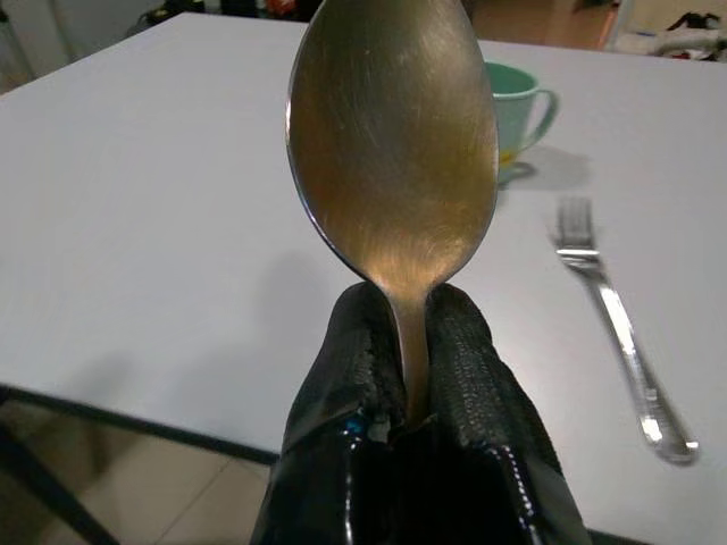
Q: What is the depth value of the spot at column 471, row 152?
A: The camera is 4 inches from the spot at column 471, row 152.
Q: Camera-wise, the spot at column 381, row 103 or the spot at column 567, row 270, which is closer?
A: I'd say the spot at column 381, row 103.
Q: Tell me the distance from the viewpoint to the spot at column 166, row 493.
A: I'd say 31 inches.
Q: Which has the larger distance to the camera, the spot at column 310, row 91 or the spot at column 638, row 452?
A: The spot at column 638, row 452 is deeper.
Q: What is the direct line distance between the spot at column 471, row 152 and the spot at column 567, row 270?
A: It comes to 8 inches.
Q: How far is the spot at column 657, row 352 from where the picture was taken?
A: The camera is 9 inches from the spot at column 657, row 352.
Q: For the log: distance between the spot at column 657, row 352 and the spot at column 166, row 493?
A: Around 32 inches.
